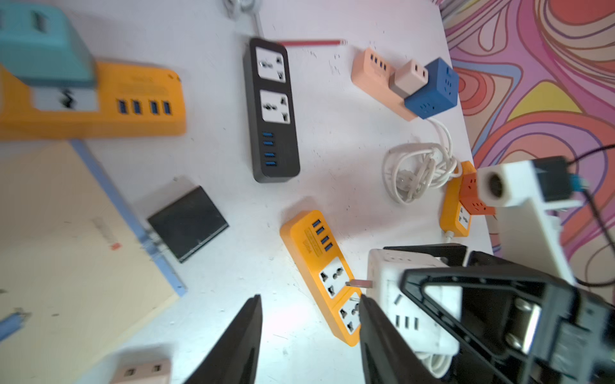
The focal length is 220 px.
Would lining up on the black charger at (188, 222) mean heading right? no
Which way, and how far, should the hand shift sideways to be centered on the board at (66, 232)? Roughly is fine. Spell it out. eight inches to the left
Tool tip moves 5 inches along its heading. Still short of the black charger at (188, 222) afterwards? no
